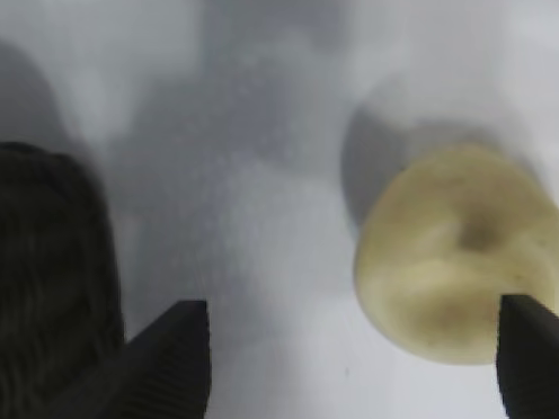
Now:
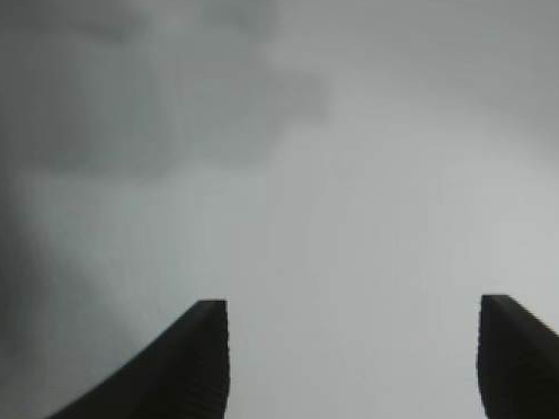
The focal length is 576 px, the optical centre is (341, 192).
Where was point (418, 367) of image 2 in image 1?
out of view
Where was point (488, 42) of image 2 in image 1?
out of view
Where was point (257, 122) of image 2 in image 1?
[311, 114]
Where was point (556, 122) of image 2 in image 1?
out of view
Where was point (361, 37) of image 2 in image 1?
out of view
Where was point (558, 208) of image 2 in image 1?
out of view
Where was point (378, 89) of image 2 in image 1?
[480, 61]
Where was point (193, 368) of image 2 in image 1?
on the gripper
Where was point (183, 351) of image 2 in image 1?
on the gripper
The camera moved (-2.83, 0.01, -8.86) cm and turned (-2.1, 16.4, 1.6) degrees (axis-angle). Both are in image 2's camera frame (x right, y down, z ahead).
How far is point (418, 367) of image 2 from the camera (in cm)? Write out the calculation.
Match in image 1: out of view, so can't triangulate
Depth by eye ≈ 30.8 cm
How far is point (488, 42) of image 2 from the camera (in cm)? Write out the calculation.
Match in image 1: out of view, so can't triangulate
Depth by eye ≈ 27.0 cm
